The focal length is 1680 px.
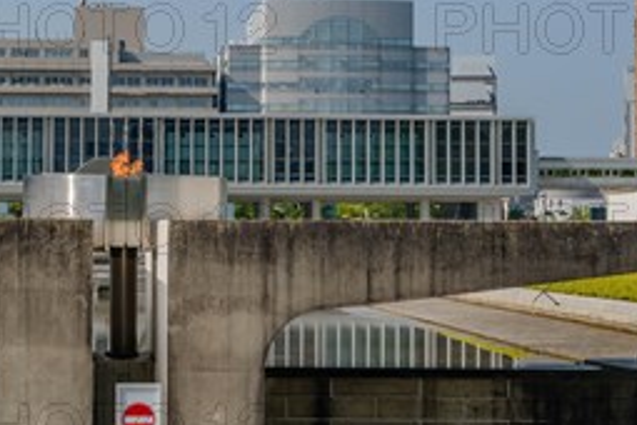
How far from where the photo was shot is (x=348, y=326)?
5853cm

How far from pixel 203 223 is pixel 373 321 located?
1472 inches

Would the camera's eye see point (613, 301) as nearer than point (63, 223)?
No

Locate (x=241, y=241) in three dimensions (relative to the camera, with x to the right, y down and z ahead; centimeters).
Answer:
(-113, 42, 2459)

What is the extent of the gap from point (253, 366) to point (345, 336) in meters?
28.0

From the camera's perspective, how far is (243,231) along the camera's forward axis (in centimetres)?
2452

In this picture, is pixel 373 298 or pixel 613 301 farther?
pixel 613 301

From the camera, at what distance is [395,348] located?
46153 millimetres

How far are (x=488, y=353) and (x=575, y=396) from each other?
1177 centimetres

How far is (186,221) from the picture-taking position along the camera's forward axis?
24522mm

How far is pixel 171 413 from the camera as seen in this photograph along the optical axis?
2446cm

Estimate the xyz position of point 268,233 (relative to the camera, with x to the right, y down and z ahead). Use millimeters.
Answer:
(-732, 310, 24633)

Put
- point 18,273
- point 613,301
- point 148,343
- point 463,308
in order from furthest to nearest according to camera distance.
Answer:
point 463,308
point 613,301
point 148,343
point 18,273

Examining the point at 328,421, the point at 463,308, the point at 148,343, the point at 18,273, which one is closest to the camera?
the point at 18,273

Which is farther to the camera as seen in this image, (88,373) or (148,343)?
(148,343)

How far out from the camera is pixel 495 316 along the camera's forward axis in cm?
6191

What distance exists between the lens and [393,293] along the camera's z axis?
25.0 m

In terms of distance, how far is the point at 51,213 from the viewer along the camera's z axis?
27.1 meters

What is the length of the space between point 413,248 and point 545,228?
204 centimetres

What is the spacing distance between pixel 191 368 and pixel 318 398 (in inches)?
207

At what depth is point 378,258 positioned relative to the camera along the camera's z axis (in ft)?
82.1

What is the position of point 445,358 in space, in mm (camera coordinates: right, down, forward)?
(3079, 3542, 41639)

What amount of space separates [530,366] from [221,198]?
12.2 meters
